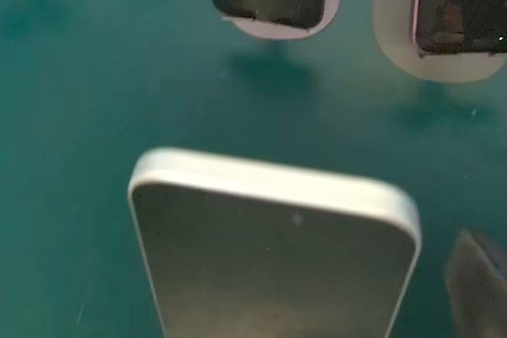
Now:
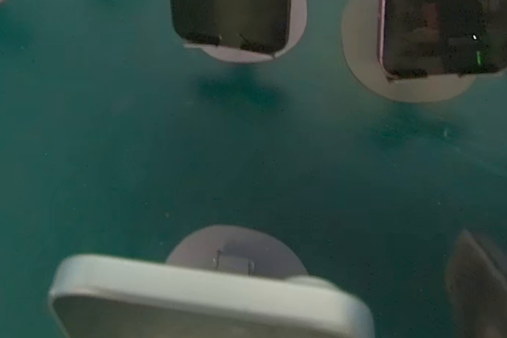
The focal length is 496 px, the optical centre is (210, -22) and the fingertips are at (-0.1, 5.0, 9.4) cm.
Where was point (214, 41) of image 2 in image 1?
[250, 15]
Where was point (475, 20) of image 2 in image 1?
out of view
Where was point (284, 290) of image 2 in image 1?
[339, 187]
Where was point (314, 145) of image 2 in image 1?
[345, 122]
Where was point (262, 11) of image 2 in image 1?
out of view
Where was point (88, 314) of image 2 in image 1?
[162, 205]
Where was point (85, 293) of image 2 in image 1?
[163, 180]
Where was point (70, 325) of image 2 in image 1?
[143, 220]
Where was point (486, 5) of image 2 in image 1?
out of view
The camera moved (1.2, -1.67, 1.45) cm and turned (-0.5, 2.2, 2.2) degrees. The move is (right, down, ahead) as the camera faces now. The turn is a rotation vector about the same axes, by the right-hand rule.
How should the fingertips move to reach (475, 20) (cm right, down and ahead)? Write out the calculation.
Same point in image 1: out of view, so can't triangulate
Estimated depth ~ 25.0 cm
Right of the camera = (x - centre x) * depth / focal length = (475 - 210) * 25.0 / 496 = 13.4 cm
Down from the camera = (y - centre y) * depth / focal length = (20 - (-22)) * 25.0 / 496 = 2.1 cm
Offset = (right, down, depth) - fingertips = (13.4, 2.1, 25.0) - (-0.1, 5.0, 9.4) = (13.5, -2.9, 15.6) cm
Would the fingertips close on that exact spot? no
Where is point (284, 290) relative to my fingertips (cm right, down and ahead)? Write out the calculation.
Same point in image 1: (339, 187)
Lens distortion: small
With the camera's turn undone = (339, 187) rotated by (0.5, -2.2, -2.2) degrees = (326, 175)
Disparity in y = 175 - 290 = -115 px
Pixels from centre = 175 - (-22) = 197 px
Depth = (focal length * move down - pixels from centre * move ahead) / disparity = (496 * (-1.67) - 197 * 1.45) / (-115) = (-828.32 - 285.65) / (-115) = -1113.97 / (-115) = 9.7 cm
Right of the camera ~ 1.4 cm
Down from the camera ~ 5.7 cm
Offset = (right, down, depth) - fingertips = (1.4, 5.7, 9.7) - (-0.1, 5.0, 9.4) = (1.5, 0.7, 0.3) cm
Would the fingertips close on that exact spot? yes
